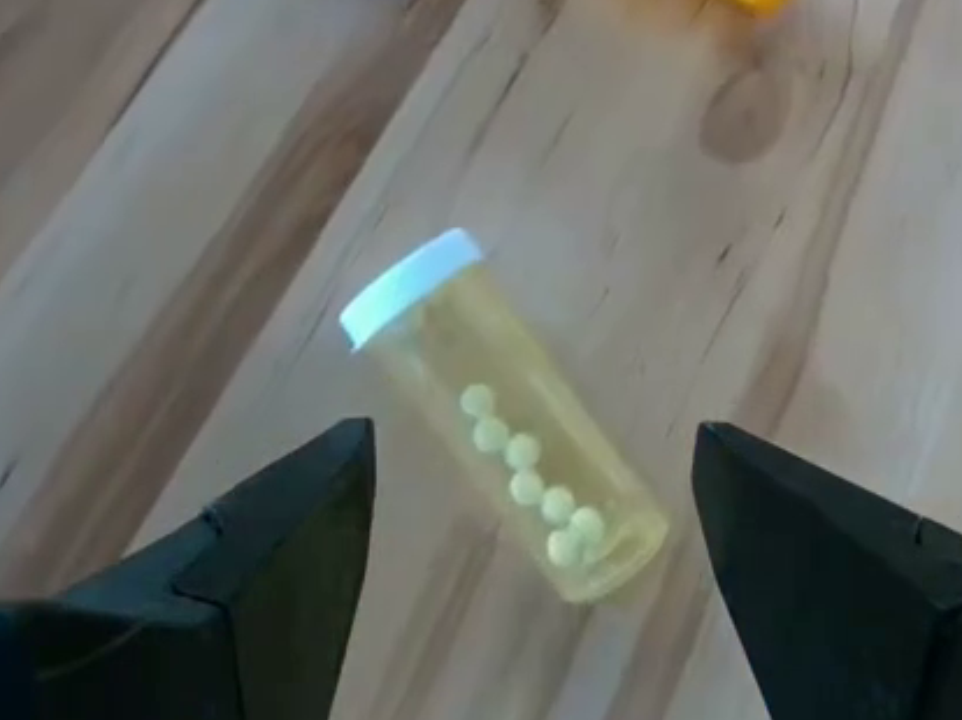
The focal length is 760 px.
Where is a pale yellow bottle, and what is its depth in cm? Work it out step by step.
Pixel: (433, 321)
Endpoints: (393, 265), (618, 587)
Size in the image = sqrt((618 - 393)^2 + (587 - 265)^2) = 393 px
Real size: about 6.8 cm
Distance = focal length * real size / size in the image = 760 * 6.8 / 393 = 13.2 cm
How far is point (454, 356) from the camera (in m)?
0.131
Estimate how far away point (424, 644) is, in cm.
12.9
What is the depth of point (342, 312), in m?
0.139
